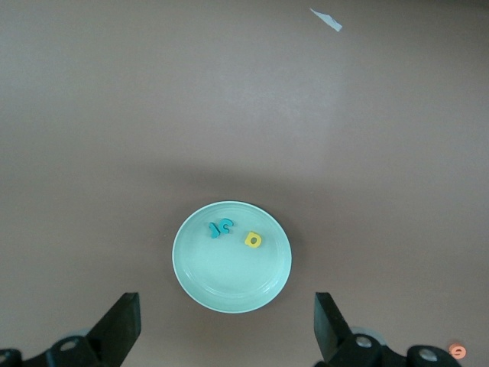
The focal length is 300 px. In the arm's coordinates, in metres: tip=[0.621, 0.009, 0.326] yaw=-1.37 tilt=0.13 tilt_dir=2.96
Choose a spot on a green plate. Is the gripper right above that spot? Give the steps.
Green plate: at (229, 279)
Spot straight below the gripper: (250, 182)
Error right in the image ≈ -0.040 m
Error up in the image ≈ -0.170 m
Image right, in the arm's axes = (cos(yaw), sin(yaw)) = (cos(-1.37), sin(-1.37)) = (0.199, -0.980)
Image up, in the arm's axes = (-sin(yaw), cos(yaw)) = (0.980, 0.199)
Move = error right × image right + error up × image up = -0.040 × (0.199, -0.980) + (-0.170) × (0.980, 0.199) = (-0.175, 0.005) m
Goal = tip + move = (0.621, 0.009) + (-0.175, 0.005) = (0.446, 0.014) m
Distance to move = √((-0.175)² + 0.005²) = 0.175 m
Lined up (within 0.02 m)? 0.175 ≥ 0.02, so no
